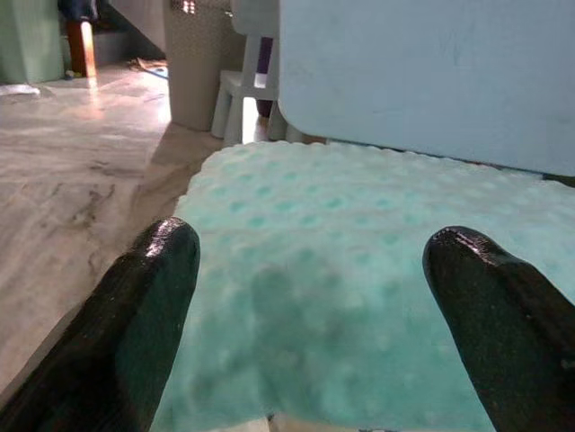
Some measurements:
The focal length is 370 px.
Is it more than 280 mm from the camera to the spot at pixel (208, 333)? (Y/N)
N
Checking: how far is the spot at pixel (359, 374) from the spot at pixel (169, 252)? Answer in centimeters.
~10.5 cm
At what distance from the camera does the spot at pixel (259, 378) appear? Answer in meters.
~0.148 m
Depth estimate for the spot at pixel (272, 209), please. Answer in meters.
~0.204 m
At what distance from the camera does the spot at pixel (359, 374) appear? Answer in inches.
~5.9 in
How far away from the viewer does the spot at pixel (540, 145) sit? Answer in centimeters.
~37.2 cm
